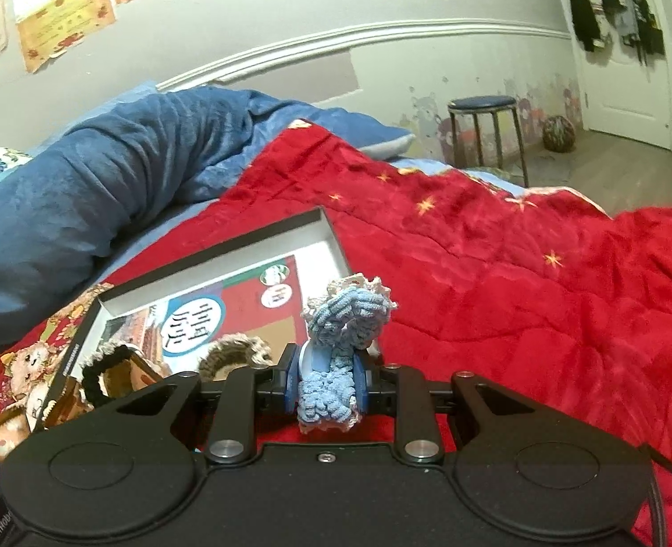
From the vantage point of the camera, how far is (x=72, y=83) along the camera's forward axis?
0.721 meters

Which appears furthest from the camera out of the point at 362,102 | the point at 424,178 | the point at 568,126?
the point at 568,126

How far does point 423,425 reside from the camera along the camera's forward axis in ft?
0.214

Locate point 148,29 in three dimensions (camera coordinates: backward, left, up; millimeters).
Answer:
(-768, 634, 834)

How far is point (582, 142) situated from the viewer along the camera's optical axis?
1.747 metres

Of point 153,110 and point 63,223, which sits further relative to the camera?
point 153,110

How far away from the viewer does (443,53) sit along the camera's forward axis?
126.2 cm

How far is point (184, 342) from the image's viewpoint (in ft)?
0.959

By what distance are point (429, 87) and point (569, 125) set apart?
3.581 feet

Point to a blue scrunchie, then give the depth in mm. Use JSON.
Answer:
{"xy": [340, 338], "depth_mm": 119}

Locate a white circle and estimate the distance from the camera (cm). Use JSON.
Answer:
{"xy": [193, 323], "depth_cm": 31.2}

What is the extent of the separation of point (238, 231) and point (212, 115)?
392 mm

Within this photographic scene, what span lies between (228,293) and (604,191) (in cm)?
176.4

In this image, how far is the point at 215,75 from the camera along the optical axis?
37.28 inches

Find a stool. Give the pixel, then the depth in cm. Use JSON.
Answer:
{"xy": [483, 103], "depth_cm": 109.5}

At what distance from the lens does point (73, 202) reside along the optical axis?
459 mm

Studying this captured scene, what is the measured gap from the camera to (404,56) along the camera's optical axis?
1199 mm

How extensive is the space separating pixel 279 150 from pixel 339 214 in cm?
27.0

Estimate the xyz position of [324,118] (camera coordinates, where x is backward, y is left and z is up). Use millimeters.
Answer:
(-659, 23, 333)

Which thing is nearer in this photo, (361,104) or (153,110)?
(153,110)
